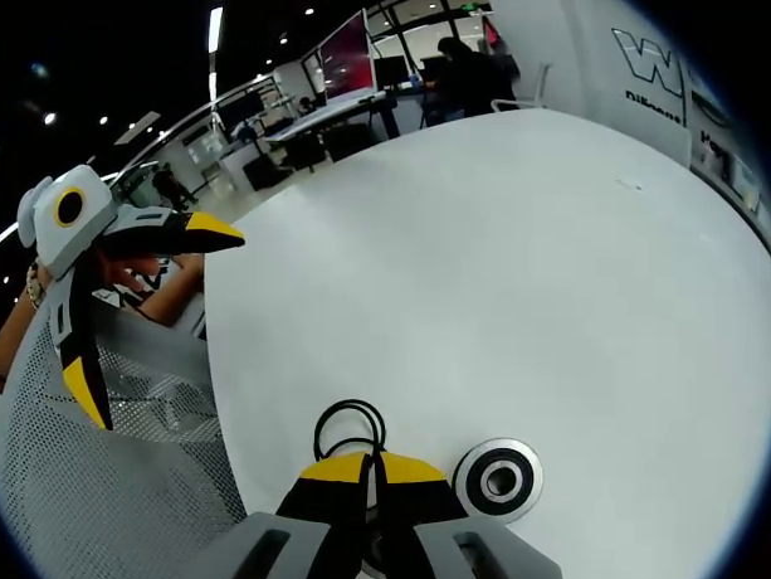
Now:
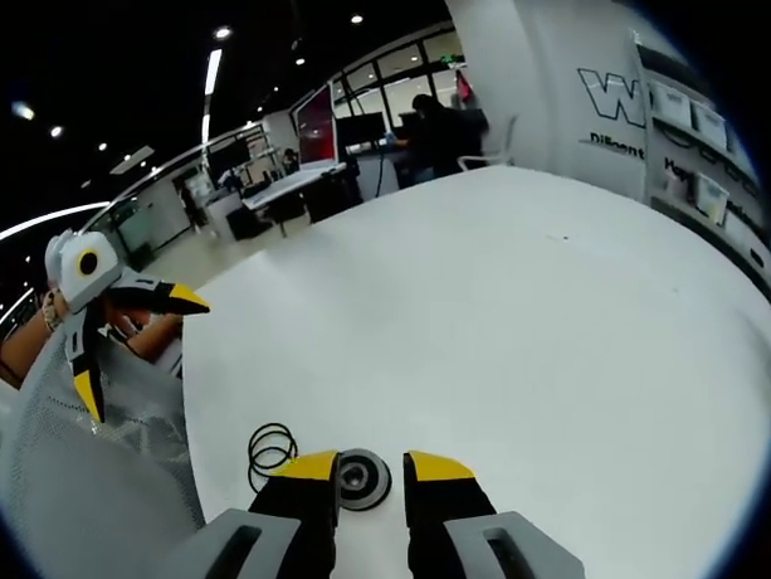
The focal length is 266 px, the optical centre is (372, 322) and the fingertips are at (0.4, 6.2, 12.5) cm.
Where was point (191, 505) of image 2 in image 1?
[225, 490]
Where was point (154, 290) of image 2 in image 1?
[163, 224]
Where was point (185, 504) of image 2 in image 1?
[217, 490]
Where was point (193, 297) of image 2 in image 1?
[220, 227]
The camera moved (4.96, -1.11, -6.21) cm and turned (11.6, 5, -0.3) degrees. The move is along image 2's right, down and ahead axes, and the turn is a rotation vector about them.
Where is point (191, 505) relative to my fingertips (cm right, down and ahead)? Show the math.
In image 1: (225, 490)
Lens distortion: too large to triangulate
Estimated depth ≈ 15.4 cm
Right of the camera ≈ -16.2 cm
Down from the camera ≈ 16.4 cm
From the fingertips = (right, down, depth) - fingertips = (-16.2, 16.4, 15.4) - (0.4, 6.2, 12.5) = (-16.6, 10.2, 2.9) cm
If I closed now, would that point be between the fingertips? no
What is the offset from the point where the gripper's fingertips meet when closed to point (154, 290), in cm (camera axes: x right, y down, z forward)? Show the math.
In image 1: (163, 224)
Lens distortion: too large to triangulate
Estimated depth ≈ 20.2 cm
Right of the camera ≈ -22.2 cm
Down from the camera ≈ -3.3 cm
From the fingertips = (right, down, depth) - fingertips = (-22.2, -3.3, 20.2) - (0.4, 6.2, 12.5) = (-22.6, -9.5, 7.7) cm
If I closed now, would that point be between the fingertips? no
